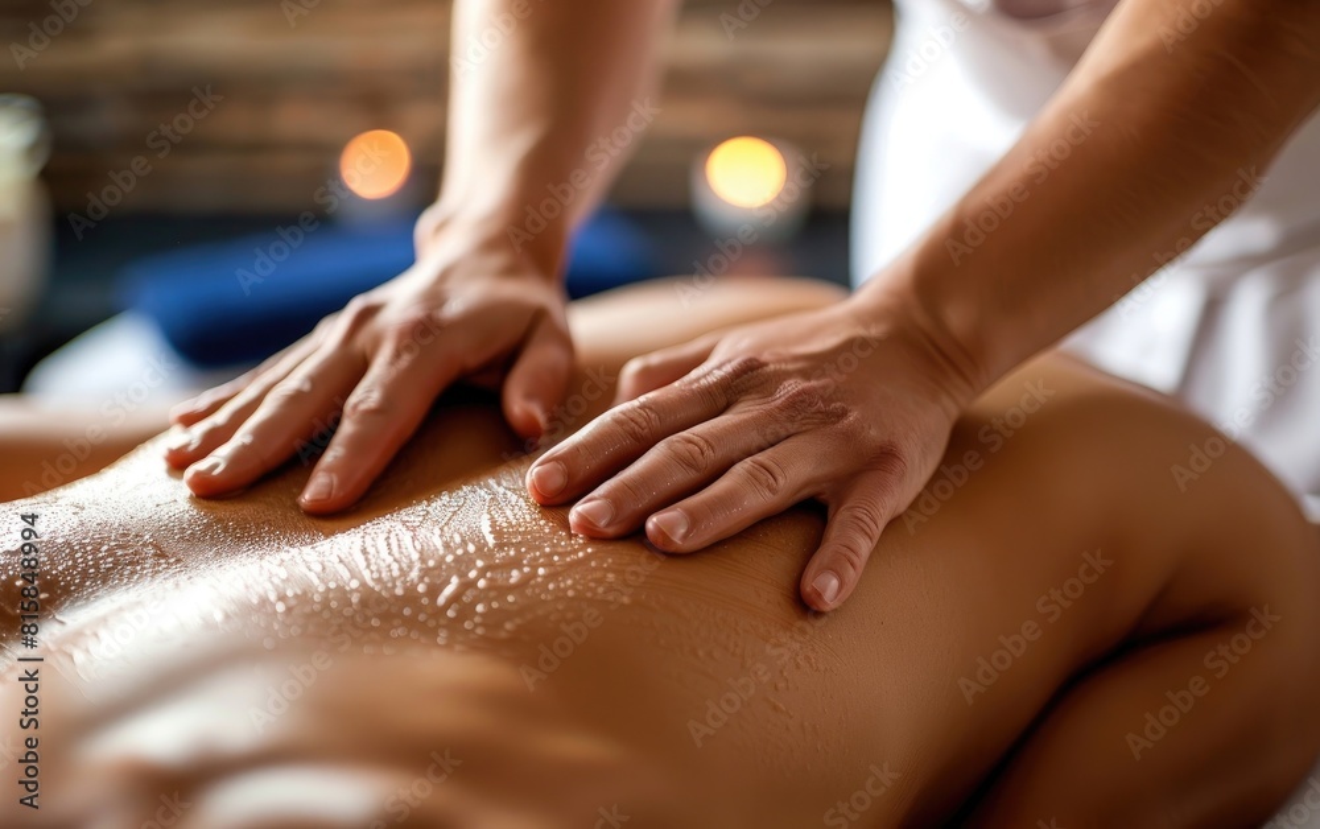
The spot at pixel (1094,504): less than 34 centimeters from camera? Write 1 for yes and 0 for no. 0
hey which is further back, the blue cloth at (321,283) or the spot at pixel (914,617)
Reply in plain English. From the camera's viewpoint, the farther of the blue cloth at (321,283) and the spot at pixel (914,617) is the blue cloth at (321,283).
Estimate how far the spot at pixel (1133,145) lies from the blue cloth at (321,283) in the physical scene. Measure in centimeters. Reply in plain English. The distance from the blue cloth at (321,283) to the spot at pixel (1133,145) is 71.7 centimeters.
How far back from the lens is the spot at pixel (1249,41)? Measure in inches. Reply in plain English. Seen from the camera, the spot at pixel (1249,41) lies at a depth of 30.1 inches.
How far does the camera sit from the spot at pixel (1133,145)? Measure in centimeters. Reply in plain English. The range from the camera to the spot at pixel (1133,145) is 77.4 centimeters.
